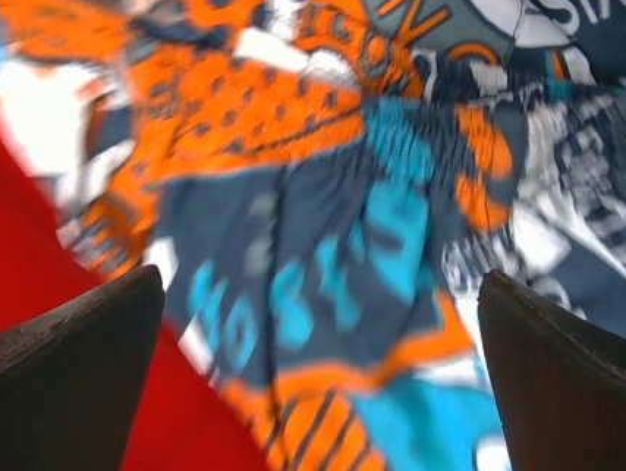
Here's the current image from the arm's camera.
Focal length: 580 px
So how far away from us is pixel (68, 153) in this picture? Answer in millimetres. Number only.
232

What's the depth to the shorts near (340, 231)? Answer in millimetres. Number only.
194

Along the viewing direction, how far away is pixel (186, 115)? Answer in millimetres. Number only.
212

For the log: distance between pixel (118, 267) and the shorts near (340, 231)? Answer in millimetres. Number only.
102

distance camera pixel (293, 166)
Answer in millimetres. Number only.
199

